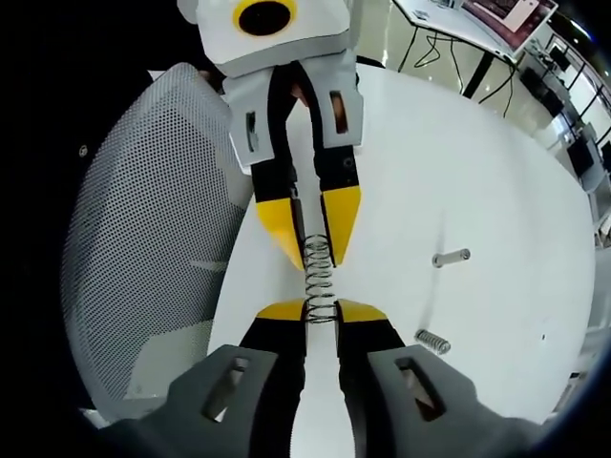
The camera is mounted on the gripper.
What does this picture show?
Two grippers with yellow tips meet at a coil spring above a white table, with a couple of small parts lying nearby and a mesh-backed chair to the left.
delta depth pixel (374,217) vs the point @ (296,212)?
0.116 metres
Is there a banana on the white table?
No, there is no banana on the table.
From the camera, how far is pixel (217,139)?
0.208 metres
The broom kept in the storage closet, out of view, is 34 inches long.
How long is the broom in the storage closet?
34 inches
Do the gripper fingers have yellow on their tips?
Yes, the finger tips are yellow.
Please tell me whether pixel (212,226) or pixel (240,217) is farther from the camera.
pixel (240,217)
